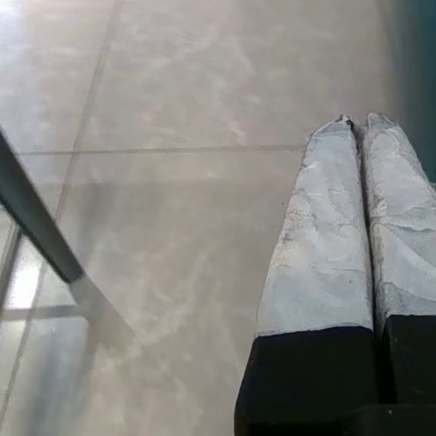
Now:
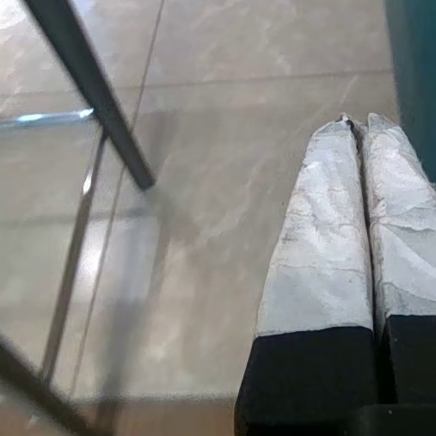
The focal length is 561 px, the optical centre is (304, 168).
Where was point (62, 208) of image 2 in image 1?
out of view
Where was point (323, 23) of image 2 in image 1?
[282, 85]
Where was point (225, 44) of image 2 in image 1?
[173, 104]
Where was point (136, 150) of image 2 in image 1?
[59, 236]
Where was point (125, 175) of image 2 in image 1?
[46, 263]
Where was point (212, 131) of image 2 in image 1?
[154, 210]
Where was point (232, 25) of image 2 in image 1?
[181, 82]
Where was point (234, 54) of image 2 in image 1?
[182, 117]
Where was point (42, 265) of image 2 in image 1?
out of view
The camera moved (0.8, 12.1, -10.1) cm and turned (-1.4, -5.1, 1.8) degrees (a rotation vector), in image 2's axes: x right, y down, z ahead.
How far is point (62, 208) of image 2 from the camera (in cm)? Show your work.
Match in image 1: out of view, so can't triangulate
Depth by eye: about 94.9 cm
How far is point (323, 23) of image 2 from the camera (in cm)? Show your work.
Match in image 1: (282, 85)
Lens distortion: small
With the camera's turn undone = (282, 85) rotated by (1.4, 5.1, -1.8) degrees = (329, 71)
Disparity in y = 71 - 23 = 48 px
Pixels from centre = 71 - 168 = -97 px
Depth = (focal length * move down - pixels from centre * move ahead) / disparity = (561 * 12.1 - (-97) * (-10.1)) / 48 = (6788.1 - 979.7) / 48 = 5808.4 / 48 = 121.0 cm
